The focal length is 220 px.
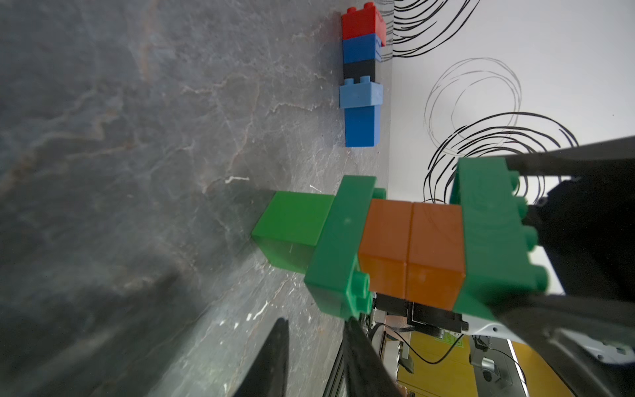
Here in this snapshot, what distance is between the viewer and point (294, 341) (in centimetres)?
17.2

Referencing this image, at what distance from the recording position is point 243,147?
0.11 metres

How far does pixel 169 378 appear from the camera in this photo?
3.23 inches

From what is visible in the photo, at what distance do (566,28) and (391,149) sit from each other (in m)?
0.38

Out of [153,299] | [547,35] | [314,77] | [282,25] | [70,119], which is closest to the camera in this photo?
[70,119]

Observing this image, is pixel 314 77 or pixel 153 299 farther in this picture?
pixel 314 77

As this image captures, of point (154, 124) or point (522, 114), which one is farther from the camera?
point (522, 114)

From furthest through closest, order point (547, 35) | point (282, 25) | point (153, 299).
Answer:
point (547, 35) > point (282, 25) > point (153, 299)

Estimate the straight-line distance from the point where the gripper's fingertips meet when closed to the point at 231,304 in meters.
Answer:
0.04

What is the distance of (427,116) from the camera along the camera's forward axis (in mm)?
566

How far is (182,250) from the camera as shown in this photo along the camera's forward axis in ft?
0.27

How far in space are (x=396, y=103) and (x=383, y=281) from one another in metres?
0.59

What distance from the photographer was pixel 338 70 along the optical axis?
21.5 centimetres

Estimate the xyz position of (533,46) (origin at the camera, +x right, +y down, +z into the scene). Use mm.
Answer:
(444, -294, 451)

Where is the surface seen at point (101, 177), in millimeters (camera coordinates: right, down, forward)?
(-58, -6, 60)

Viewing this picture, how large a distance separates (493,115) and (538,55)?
11.9 centimetres

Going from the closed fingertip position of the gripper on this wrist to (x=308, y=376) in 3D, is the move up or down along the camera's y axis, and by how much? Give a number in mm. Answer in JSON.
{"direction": "down", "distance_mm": 99}

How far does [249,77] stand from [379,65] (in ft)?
0.55

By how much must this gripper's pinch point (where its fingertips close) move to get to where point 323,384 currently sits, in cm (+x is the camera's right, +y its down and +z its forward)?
(0.9, 13.6, 14.5)

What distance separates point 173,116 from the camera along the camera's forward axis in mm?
77

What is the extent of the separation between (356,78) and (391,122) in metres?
0.42

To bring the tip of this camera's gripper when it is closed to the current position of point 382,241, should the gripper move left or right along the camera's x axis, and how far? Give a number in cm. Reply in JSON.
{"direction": "right", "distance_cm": 2.7}

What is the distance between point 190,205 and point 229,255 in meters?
0.03

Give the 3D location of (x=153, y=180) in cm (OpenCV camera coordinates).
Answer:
(-5.3, -0.6, 7.2)

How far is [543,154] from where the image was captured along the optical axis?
10.8 cm

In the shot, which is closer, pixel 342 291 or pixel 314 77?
pixel 342 291

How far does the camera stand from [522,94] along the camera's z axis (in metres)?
0.48
